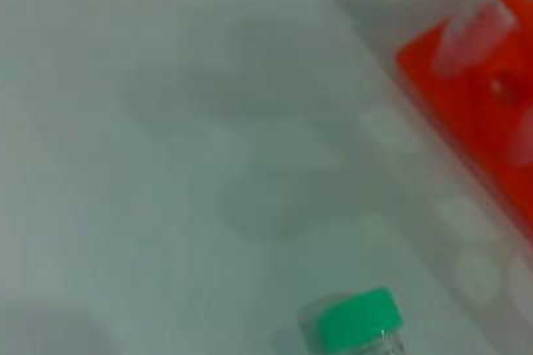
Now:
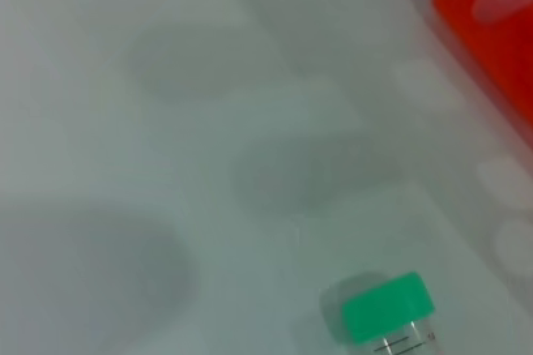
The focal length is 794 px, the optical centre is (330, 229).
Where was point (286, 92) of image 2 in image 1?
[265, 130]
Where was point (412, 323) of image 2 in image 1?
[382, 332]
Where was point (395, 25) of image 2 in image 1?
[362, 78]
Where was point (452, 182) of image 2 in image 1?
[414, 216]
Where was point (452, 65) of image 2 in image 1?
[413, 115]
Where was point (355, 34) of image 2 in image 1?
[327, 84]
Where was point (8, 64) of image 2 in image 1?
[14, 95]
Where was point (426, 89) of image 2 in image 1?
[390, 134]
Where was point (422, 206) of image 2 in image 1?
[387, 236]
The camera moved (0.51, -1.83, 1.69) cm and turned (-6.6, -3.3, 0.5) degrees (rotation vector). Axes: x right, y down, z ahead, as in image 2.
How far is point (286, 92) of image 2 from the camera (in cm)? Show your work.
Same point in image 1: (265, 130)
Lens distortion: small
Corrected for the turn = (265, 130) rotated by (6.6, 3.3, -0.5) degrees = (309, 36)
Parallax in y = 36 − 92 = -56 px
Pixels from centre = 36 − 229 = -193 px
Depth = (focal length × move down − pixels from centre × move ahead) ÷ parallax = (794 × (-1.83) − (-193) × 1.69) ÷ (-56) = (-1453.02 − (-326.17)) ÷ (-56) = -1126.85 ÷ (-56) = 20.1 cm
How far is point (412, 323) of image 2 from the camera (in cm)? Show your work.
Same point in image 1: (382, 332)
Lens distortion: small
Corrected for the turn = (382, 332) rotated by (6.6, 3.3, -0.5) degrees = (428, 240)
Parallax in y = 240 − 323 = -83 px
Pixels from centre = 240 − 229 = 11 px
Depth = (focal length × move down − pixels from centre × move ahead) ÷ parallax = (794 × (-1.83) − 11 × 1.69) ÷ (-83) = (-1453.02 − 18.59) ÷ (-83) = -1471.61 ÷ (-83) = 17.7 cm
